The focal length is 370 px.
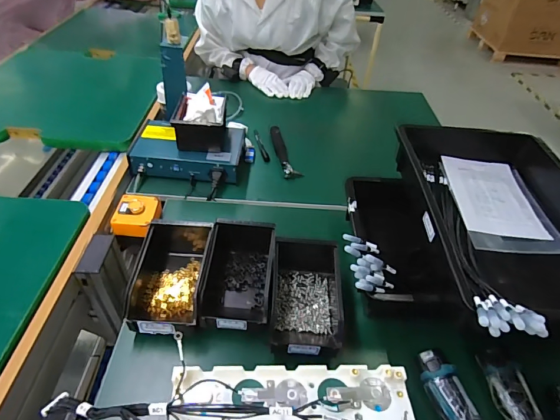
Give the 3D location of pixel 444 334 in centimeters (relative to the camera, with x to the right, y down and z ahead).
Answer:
(25.6, 19.3, 57.6)

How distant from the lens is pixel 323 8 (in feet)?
3.537

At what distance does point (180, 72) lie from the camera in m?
0.870

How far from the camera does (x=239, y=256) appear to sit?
65.7 centimetres

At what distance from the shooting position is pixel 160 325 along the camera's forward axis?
527 mm

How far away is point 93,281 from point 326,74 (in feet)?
3.110

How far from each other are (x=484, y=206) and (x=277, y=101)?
66.3 centimetres

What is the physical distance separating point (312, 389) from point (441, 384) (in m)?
0.232

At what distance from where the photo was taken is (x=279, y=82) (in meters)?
1.145

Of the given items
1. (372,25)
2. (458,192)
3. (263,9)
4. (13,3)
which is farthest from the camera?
(372,25)

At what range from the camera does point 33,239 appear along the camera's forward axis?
72.5 centimetres

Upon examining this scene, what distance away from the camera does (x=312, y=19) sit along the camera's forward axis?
108.4 cm

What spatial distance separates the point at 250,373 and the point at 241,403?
2.9 centimetres

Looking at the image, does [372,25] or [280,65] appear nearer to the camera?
[280,65]

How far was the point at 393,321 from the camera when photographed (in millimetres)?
603

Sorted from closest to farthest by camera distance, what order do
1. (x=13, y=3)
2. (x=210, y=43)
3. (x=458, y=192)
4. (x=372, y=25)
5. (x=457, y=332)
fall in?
(x=457, y=332) < (x=458, y=192) < (x=210, y=43) < (x=13, y=3) < (x=372, y=25)

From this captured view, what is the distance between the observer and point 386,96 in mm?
1243

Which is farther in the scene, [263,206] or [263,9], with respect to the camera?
[263,9]

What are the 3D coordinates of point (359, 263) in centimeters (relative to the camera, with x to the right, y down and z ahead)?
(12.0, 8.0, 55.6)

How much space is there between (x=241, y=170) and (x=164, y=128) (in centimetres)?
19.8

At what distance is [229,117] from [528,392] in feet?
2.829

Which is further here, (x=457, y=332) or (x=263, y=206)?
(x=263, y=206)

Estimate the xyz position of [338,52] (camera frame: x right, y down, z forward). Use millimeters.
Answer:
(188, -503, 1184)
